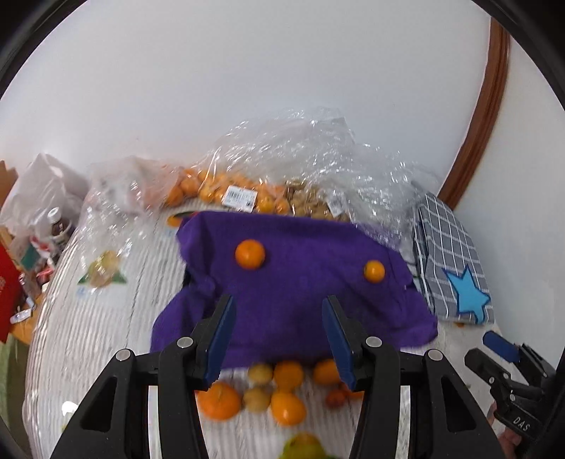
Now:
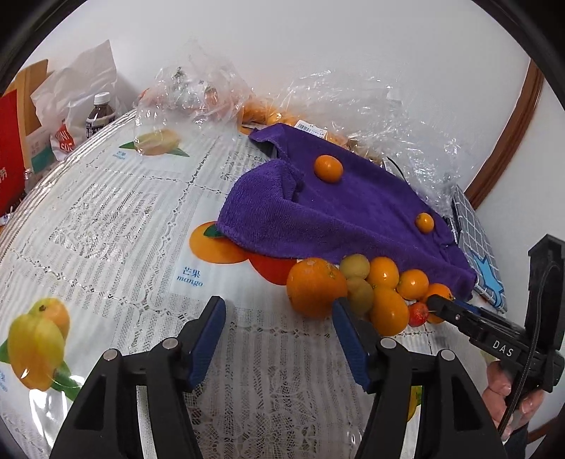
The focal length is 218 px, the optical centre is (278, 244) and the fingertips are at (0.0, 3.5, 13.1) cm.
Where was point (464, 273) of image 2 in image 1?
[419, 326]
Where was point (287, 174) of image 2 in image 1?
[194, 302]
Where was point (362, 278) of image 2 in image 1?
[259, 388]
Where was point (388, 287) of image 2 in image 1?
[286, 391]
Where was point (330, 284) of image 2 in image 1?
[218, 406]
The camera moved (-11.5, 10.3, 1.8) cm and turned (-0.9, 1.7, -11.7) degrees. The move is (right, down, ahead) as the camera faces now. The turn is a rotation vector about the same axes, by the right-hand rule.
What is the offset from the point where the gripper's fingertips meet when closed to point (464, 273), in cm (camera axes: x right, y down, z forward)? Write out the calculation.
In image 1: (419, 326)
Lens distortion: too large to triangulate
Estimated depth ~ 21.5 cm
Right of the camera ~ 25.4 cm
Down from the camera ~ 3.9 cm
Offset = (right, down, depth) - fingertips = (25.4, 3.9, 21.5) - (0.0, 3.5, 13.1) = (25.4, 0.4, 8.4) cm
Would closing now pinch that exact spot? no
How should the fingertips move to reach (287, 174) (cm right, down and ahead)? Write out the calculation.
In image 1: (194, 302)
Lens distortion: too large to triangulate
Estimated depth ~ 19.6 cm
Right of the camera ~ 0.8 cm
Down from the camera ~ -6.5 cm
Offset = (right, down, depth) - fingertips = (0.8, -6.5, 19.6) - (0.0, 3.5, 13.1) = (0.8, -10.0, 6.5) cm
Would closing now pinch that exact spot? no
